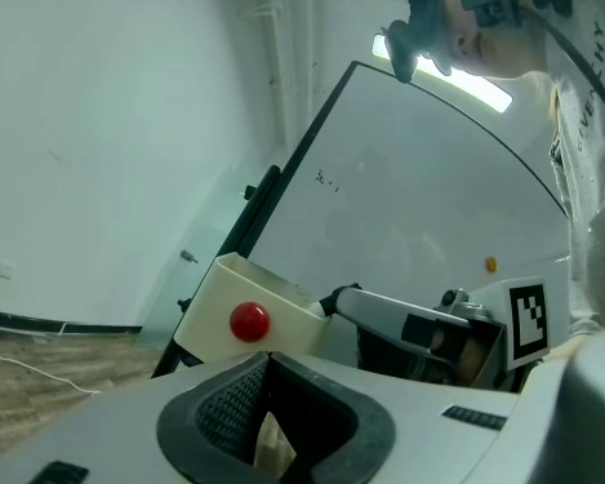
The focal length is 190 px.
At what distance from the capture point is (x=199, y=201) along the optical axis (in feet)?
5.99

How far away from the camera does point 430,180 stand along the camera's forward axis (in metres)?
0.38

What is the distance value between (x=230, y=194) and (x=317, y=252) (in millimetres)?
2225

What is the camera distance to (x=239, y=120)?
192.7 cm

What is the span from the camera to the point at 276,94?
2228 mm

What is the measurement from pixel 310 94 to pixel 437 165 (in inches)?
97.20

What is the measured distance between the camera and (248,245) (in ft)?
0.89

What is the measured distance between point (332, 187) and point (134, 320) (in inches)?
87.37

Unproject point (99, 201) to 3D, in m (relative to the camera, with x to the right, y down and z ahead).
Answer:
(-1.333, -0.310, 0.881)

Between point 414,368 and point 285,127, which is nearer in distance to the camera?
point 414,368

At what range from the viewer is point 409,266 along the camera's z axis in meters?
0.30

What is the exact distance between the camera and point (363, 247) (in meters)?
0.30

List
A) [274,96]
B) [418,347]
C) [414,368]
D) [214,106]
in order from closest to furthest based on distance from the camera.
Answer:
[418,347] → [414,368] → [214,106] → [274,96]

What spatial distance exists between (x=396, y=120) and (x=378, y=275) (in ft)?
1.29

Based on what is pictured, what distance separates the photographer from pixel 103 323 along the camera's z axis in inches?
42.89

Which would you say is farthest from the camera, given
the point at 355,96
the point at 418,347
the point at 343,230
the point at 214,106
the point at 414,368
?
the point at 214,106

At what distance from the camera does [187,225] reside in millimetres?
1780

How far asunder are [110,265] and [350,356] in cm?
177.2

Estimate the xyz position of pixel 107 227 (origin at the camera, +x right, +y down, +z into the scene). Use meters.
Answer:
(-1.386, -0.137, 0.987)

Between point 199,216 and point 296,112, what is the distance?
1.92 meters

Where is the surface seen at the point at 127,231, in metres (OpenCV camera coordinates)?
(-1.360, -0.111, 1.157)

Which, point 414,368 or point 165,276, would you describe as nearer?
point 414,368

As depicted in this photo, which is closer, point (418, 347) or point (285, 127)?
point (418, 347)
